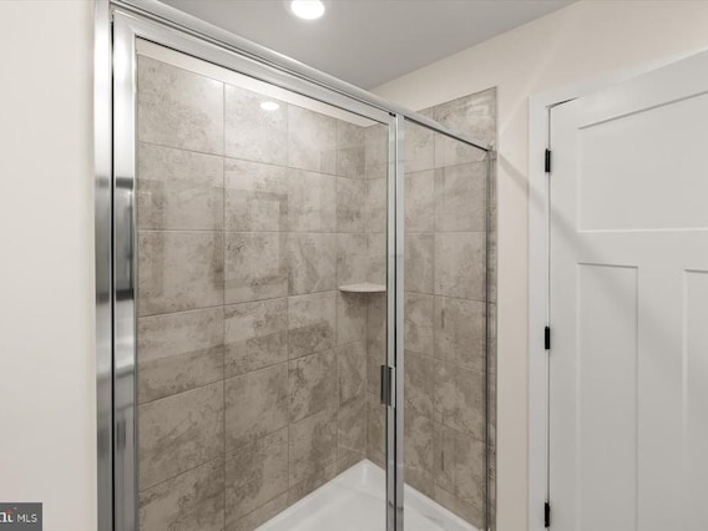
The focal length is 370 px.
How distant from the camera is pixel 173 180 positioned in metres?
0.74

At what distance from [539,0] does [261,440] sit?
173 cm

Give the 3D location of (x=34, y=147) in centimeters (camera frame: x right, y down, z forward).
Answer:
(-50, -18, 58)

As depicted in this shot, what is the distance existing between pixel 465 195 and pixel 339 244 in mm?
728

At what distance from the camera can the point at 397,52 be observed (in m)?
1.74

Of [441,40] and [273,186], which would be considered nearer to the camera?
[273,186]

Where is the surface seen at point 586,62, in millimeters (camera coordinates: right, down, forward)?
(854, -744, 1361)

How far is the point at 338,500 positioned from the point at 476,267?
3.41ft

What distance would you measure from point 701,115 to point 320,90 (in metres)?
1.13

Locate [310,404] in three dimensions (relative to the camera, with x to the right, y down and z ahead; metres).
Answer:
(-0.12, 0.38, 1.02)

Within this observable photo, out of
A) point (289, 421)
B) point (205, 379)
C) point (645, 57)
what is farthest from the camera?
point (645, 57)

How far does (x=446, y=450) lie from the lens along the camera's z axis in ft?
4.80

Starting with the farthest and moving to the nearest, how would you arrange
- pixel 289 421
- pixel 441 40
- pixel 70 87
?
pixel 441 40
pixel 289 421
pixel 70 87

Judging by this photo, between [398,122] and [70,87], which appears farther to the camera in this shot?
[398,122]

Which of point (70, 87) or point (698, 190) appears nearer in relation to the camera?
point (70, 87)

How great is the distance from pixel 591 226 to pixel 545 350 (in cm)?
51

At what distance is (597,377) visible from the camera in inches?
52.8

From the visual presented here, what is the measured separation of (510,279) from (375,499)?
100cm

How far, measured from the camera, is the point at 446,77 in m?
1.79

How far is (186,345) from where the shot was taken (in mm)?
773

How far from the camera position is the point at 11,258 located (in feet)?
1.86

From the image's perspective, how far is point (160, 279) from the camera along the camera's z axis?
73 centimetres

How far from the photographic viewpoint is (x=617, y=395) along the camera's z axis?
50.9 inches
